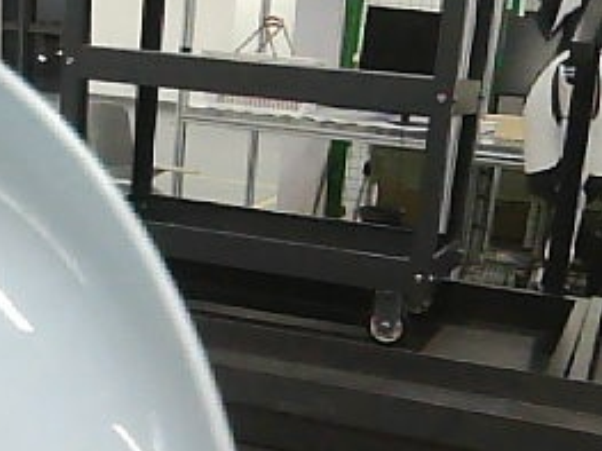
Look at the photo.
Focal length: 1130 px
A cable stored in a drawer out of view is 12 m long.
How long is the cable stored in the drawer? 12 m
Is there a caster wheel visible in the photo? Yes, there is.
How far does the camera sit from the spot at pixel [493, 335]? Approx. 1.82 m
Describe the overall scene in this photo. A smooth, glossy, pale rounded object fills the left side of the view, close to the camera. Behind it stands a dark metal frame with a caster, and further back there are silver-framed shelving, a black panel and some green uprights in a brightly lit room.
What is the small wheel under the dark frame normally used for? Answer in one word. Rolling
How far does the camera sit from the black metal shelf at [296, 81]? Approx. 1.76 m
